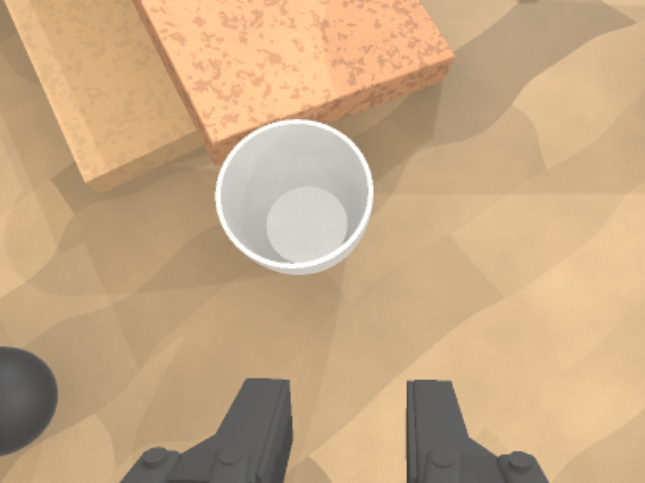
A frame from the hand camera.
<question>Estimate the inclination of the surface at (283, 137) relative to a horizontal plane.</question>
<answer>About 85 deg</answer>
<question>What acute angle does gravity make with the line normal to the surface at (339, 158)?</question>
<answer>About 81 deg</answer>
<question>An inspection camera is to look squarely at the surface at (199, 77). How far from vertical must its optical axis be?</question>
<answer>About 12 deg</answer>
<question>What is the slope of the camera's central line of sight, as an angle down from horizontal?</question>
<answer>About 74 deg</answer>
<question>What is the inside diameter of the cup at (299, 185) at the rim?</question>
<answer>About 5.4 centimeters</answer>
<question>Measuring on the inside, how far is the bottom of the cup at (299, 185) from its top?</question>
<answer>About 4.3 centimeters</answer>
